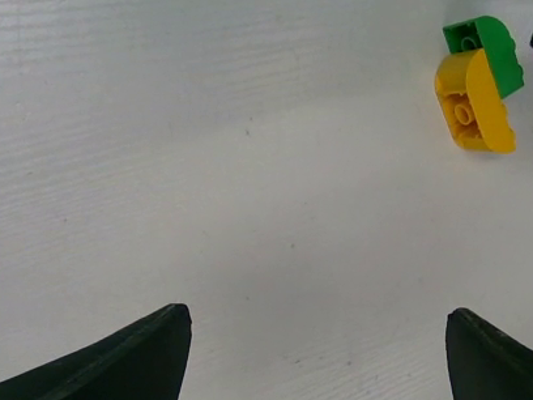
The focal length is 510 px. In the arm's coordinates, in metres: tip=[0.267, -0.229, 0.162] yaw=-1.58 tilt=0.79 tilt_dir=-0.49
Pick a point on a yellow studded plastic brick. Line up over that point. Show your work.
Yellow studded plastic brick: pixel (464, 84)
Where the gripper would land: (211, 240)
Error right in the picture ≈ 0.135 m
Error up in the picture ≈ 0.084 m
Picture right, in the arm's axes = (cos(yaw), sin(yaw)) = (cos(-1.58), sin(-1.58)) = (-0.009, -1.000)
Picture up, in the arm's axes = (-sin(yaw), cos(yaw)) = (1.000, -0.009)
Move = error right × picture right + error up × picture up = 0.135 × (-0.009, -1.000) + 0.084 × (1.000, -0.009) = (0.083, -0.136) m
Goal = tip + move = (0.267, -0.229) + (0.083, -0.136) = (0.350, -0.365) m
Length of the move = √(0.083² + (-0.136)²) = 0.159 m
Lined up already (within 0.02 m)? 0.159 ≥ 0.02, so no
